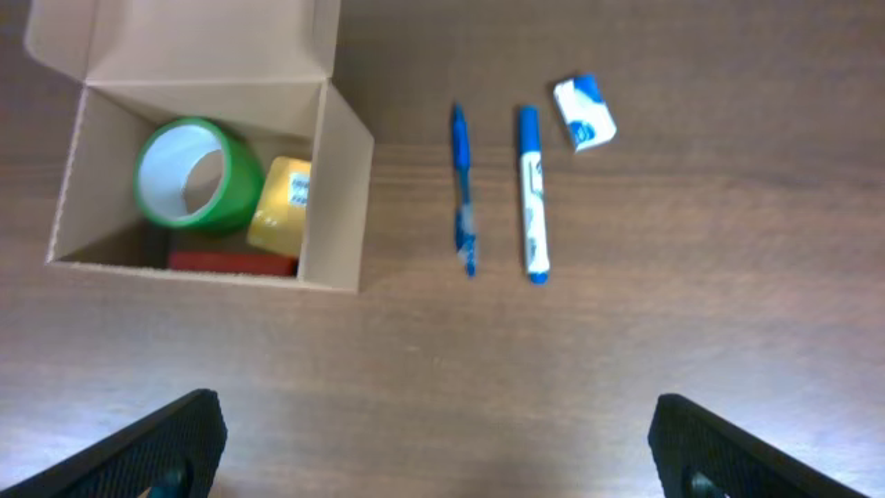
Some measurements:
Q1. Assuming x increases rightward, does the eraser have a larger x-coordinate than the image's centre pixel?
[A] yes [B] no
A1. A

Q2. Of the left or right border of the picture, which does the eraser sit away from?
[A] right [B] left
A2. B

